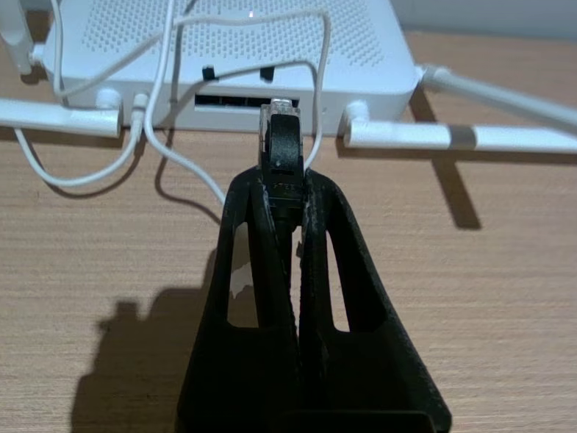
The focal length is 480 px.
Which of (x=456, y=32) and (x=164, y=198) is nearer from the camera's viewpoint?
(x=164, y=198)

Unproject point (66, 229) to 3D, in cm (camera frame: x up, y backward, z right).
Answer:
(-0.7, -22.7, -11.0)

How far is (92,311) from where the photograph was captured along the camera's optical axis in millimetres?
204

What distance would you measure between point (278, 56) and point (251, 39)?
0.022 metres

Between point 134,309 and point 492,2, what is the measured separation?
0.375m

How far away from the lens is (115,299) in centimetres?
20.9

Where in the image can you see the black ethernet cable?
(280, 155)

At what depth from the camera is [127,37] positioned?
0.865 ft

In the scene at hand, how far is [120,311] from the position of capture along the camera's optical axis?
0.206 m

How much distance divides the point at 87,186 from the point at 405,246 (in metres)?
0.169

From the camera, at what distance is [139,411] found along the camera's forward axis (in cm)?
18.0

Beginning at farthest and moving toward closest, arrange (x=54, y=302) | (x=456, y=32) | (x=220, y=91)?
(x=456, y=32), (x=220, y=91), (x=54, y=302)

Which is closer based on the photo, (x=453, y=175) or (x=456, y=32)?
(x=453, y=175)

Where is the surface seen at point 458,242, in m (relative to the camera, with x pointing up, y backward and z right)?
(-0.013, -0.258, 0.087)

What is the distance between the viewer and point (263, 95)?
265mm

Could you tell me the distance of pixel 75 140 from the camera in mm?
257

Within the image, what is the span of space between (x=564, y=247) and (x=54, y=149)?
10.97 inches

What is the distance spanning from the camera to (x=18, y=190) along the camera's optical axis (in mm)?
237
